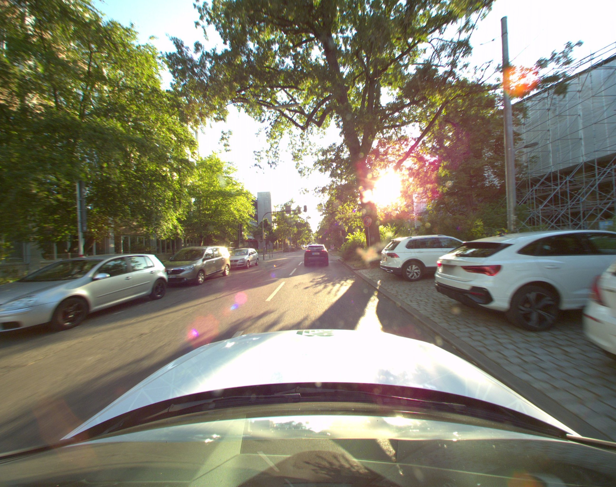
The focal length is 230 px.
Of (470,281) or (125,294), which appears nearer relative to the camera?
(470,281)

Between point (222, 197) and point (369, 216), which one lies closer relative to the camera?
point (369, 216)

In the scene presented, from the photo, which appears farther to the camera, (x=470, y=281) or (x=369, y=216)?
(x=369, y=216)

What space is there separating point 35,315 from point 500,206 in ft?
112

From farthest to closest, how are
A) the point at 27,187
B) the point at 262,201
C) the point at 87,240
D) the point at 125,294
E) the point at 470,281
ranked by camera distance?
the point at 262,201 > the point at 87,240 > the point at 27,187 > the point at 125,294 > the point at 470,281

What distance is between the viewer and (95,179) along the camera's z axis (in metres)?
7.46

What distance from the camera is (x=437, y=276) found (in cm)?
495

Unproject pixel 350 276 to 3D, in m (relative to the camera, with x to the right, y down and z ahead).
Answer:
(1.81, 1.63, 10.94)

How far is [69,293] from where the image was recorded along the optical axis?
4715 millimetres

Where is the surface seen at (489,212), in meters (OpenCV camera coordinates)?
(16.24, -2.69, 21.07)

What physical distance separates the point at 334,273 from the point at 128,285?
8549 mm

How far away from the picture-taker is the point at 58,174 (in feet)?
22.9

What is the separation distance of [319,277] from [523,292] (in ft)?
25.2

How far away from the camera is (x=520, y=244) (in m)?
3.98

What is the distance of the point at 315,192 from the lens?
1456 centimetres

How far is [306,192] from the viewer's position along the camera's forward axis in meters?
14.4

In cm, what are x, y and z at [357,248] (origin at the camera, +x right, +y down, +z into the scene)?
(326, 48, 1655)

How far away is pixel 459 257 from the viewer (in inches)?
173

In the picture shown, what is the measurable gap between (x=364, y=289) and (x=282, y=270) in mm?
7577

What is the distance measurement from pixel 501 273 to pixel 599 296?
1269mm

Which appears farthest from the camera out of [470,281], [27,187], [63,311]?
[27,187]

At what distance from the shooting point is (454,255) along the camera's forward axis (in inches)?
182

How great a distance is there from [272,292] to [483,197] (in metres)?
30.9
